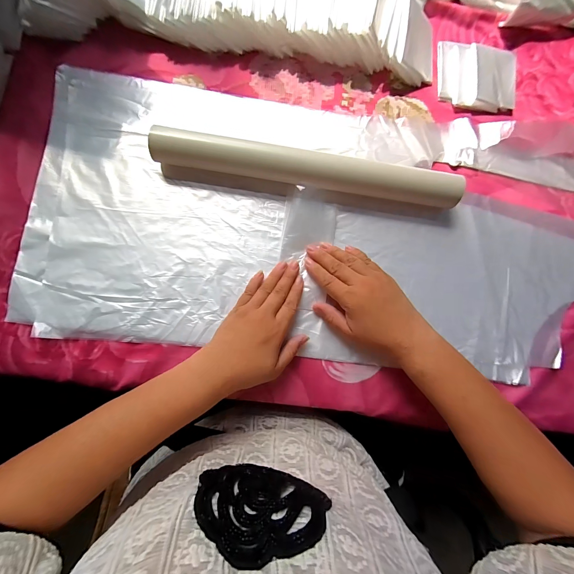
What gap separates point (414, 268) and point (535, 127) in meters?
0.232

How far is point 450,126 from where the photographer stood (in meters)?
0.363

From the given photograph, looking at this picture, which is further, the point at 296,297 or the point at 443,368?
the point at 296,297

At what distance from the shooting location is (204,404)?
0.270 m

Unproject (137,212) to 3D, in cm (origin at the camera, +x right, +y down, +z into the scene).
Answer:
(-17.9, -8.9, 33.8)

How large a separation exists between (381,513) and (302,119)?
43.3cm

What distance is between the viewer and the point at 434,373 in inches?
10.79

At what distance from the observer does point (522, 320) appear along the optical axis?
13.66 inches

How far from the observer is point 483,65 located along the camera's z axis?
36.6cm

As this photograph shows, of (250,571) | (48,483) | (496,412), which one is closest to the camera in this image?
(250,571)

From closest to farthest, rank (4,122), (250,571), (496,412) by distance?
1. (250,571)
2. (496,412)
3. (4,122)

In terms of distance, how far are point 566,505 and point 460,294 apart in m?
0.206

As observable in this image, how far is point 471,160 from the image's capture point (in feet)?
1.191

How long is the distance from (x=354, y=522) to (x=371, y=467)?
0.139m

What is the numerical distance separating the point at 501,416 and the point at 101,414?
1.166 feet

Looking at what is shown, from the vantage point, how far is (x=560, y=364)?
0.334m

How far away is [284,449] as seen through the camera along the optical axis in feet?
0.995

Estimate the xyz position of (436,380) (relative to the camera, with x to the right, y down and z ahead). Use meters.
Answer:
(0.144, 0.091, 0.273)

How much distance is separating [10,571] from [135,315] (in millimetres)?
207

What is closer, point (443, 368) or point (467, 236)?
point (443, 368)

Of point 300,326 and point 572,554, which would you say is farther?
point 300,326

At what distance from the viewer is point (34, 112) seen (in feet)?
1.091

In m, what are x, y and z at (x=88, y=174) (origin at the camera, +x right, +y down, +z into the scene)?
(-0.235, -0.134, 0.336)
